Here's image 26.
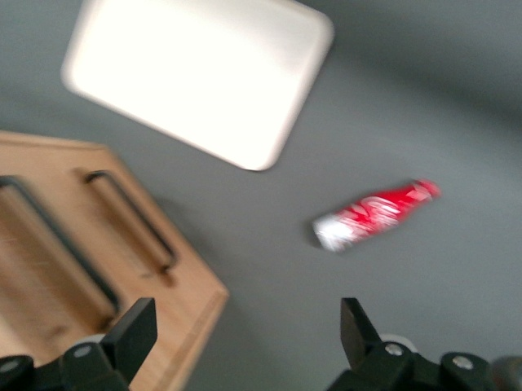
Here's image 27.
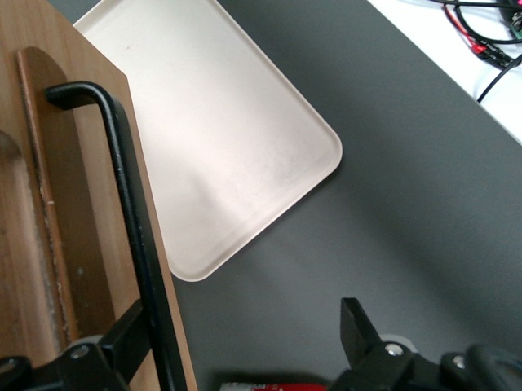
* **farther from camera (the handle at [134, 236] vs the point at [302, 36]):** The point at [302, 36].
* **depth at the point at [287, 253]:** 0.393 m.
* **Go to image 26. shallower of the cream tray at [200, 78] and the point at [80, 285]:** The point at [80, 285].
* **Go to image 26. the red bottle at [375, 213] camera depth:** 0.496 m.
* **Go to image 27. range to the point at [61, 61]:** 0.167 m.
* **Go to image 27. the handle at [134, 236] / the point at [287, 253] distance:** 0.280 m.
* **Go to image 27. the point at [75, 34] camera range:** 0.191 m.
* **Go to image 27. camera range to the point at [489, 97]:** 0.393 m.
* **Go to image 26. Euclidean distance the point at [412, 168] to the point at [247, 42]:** 0.332 m.
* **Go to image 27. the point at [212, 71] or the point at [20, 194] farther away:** The point at [212, 71].
